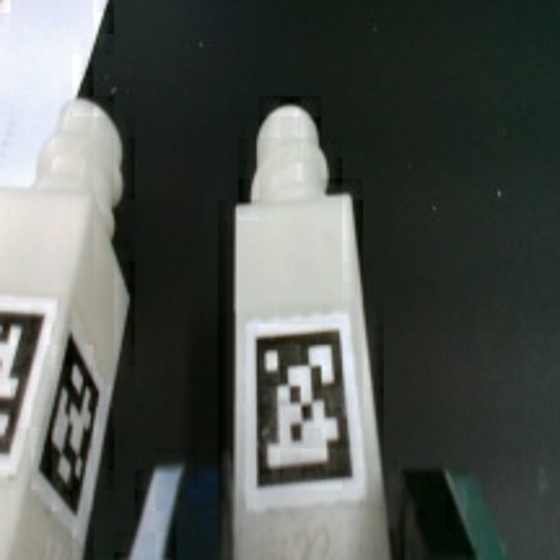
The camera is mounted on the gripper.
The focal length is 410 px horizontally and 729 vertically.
Prompt: Please report the distance between the lens and the point at column 107, row 167.
Options: 125.3 centimeters | 58.3 centimeters | 12.6 centimeters | 27.1 centimeters
Response: 12.6 centimeters

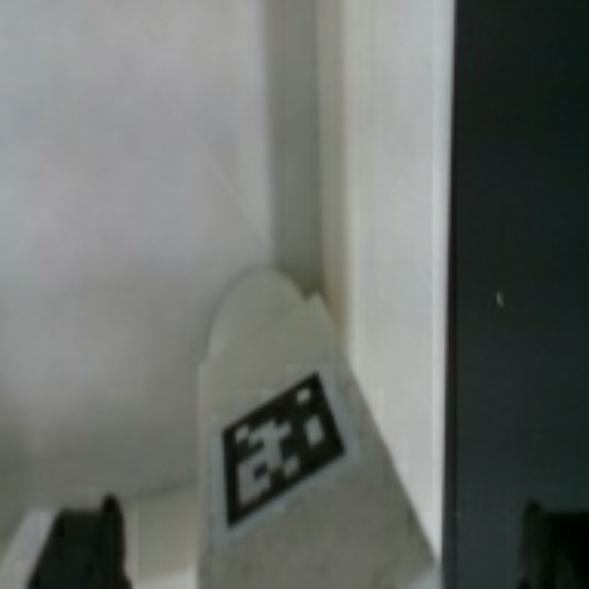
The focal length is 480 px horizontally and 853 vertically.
Prompt: Please report the distance between the lens and the point at column 108, row 118.
Options: 5.0 centimeters | 7.9 centimeters | 12.6 centimeters
Response: 12.6 centimeters

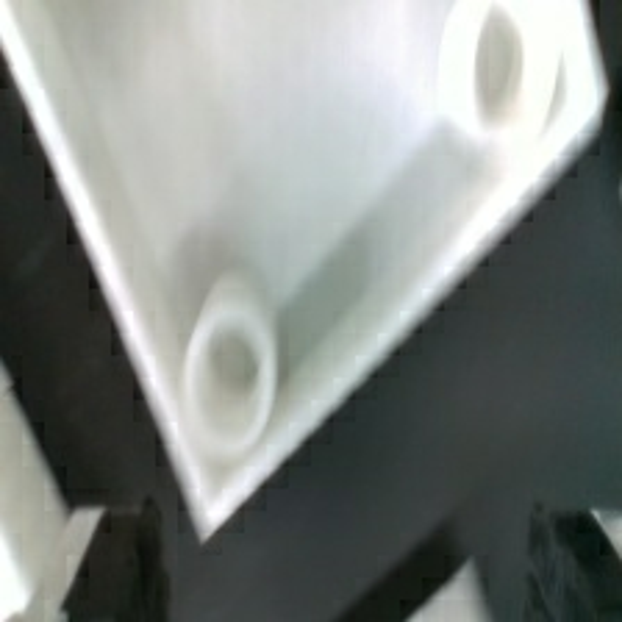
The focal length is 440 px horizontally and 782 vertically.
Prompt: Please report the distance between the lens and the point at column 106, row 76.
Options: 11.3 centimeters | 17.1 centimeters
Response: 17.1 centimeters

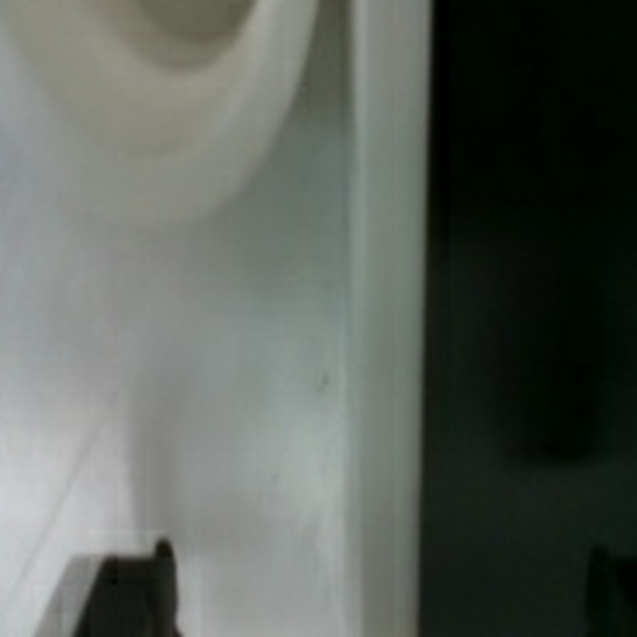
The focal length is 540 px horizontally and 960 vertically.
Prompt: Please report the distance between the lens and the point at column 496, row 91.
Options: 15.0 centimeters | 8.4 centimeters
Response: 8.4 centimeters

